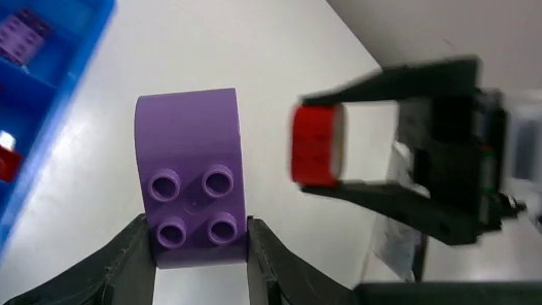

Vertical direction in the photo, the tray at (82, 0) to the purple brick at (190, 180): down.
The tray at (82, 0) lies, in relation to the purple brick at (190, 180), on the left side of it in the image.
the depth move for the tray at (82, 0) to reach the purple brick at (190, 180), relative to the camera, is closer
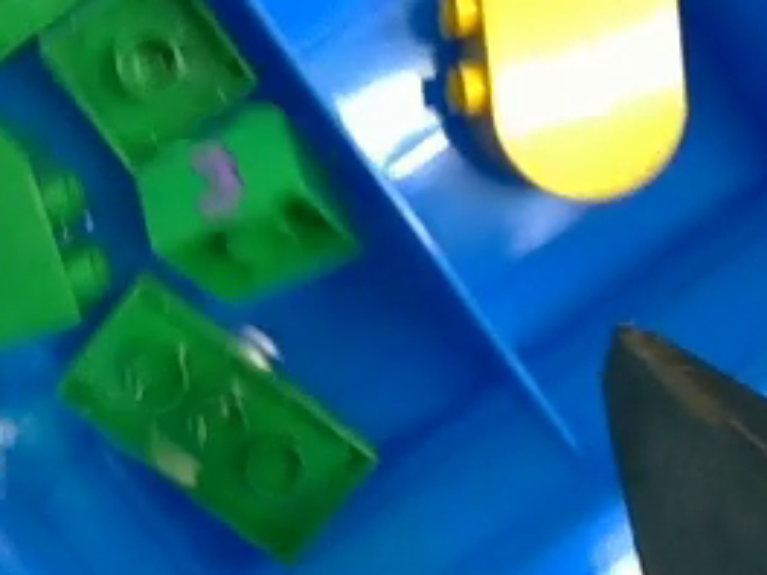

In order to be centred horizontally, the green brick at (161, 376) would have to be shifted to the right.
